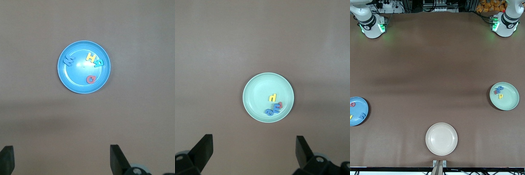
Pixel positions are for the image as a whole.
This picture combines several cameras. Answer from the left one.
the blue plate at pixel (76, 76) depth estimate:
63.5 cm
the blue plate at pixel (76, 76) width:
19.9 cm
